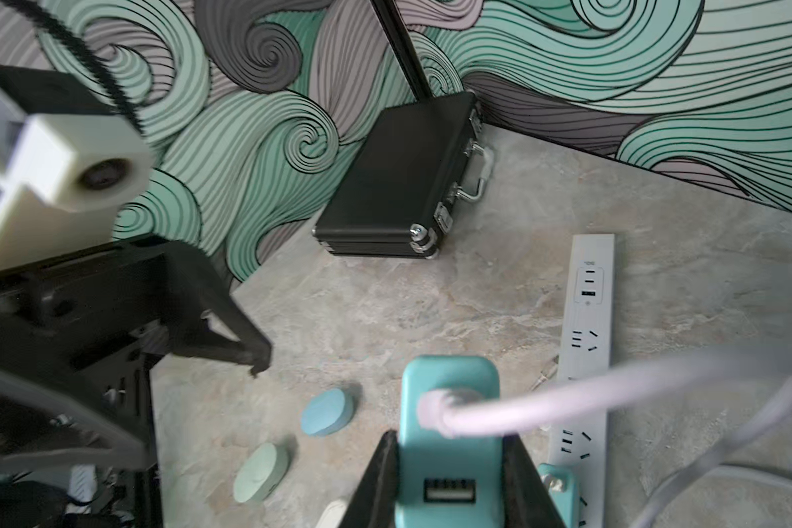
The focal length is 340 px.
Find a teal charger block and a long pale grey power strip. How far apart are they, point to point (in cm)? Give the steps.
Teal charger block: pixel (451, 470), depth ≈ 7.9 cm
Long pale grey power strip: pixel (577, 437), depth ≈ 27.5 cm
Gap in the image plane ≈ 14.0 cm
Depth gap = 27.5 − 7.9 = 19.6 cm
Straight-line distance = √(gap in the image plane² + depth gap²) = √(14.0² + 19.6²) = 24.1 cm
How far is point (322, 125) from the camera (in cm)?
63.8
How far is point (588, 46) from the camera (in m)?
0.410
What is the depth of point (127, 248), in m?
0.183
